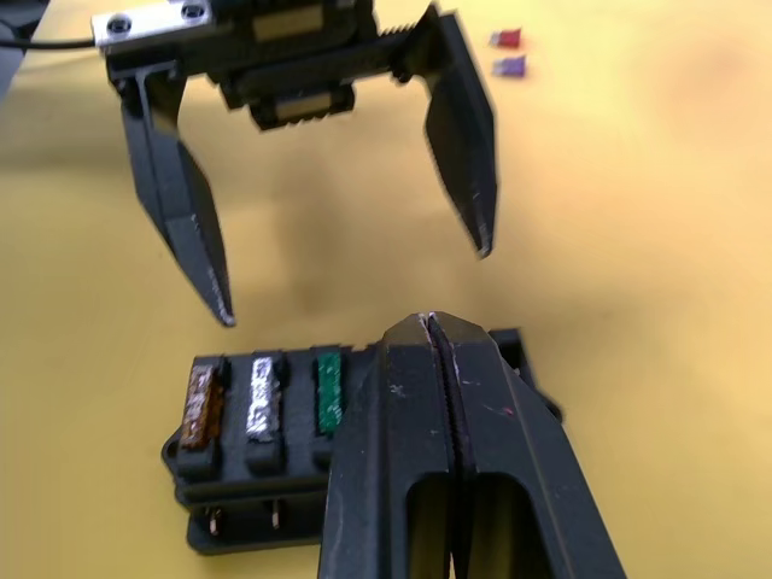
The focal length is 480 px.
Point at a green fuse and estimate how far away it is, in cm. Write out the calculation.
Location: (328, 395)
Opposite edges: (329, 354), (329, 433)
Size in the image = 433 - 354 = 79 px
Physical size ≈ 1.9 cm
Distance = focal length · physical size / size in the image = 480 · 1.9 / 79 = 11.5 cm
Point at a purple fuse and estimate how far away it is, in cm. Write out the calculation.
Location: (504, 66)
Opposite edges: (493, 66), (525, 66)
Size in the image = 525 - 493 = 32 px
Physical size ≈ 1.9 cm
Distance = focal length · physical size / size in the image = 480 · 1.9 / 32 = 28.5 cm
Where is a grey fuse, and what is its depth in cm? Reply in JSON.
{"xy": [263, 385], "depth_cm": 11.5}
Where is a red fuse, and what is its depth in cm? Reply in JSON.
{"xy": [508, 39], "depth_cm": 30.5}
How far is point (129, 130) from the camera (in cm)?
13.0
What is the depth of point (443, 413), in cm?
6.4
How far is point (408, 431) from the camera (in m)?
0.061
